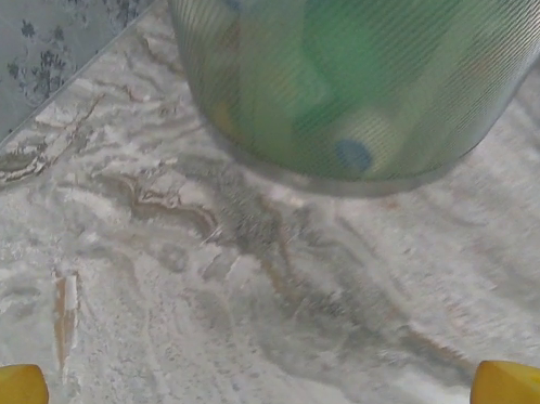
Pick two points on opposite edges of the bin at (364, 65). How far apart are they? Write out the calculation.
Physical size ≈ 17.9 cm
Opposite edges: (185, 74), (526, 74)
Apparent size = 526 − 185 = 341 px
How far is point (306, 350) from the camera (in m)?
0.209
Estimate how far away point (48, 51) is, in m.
0.355
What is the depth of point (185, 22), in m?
0.212
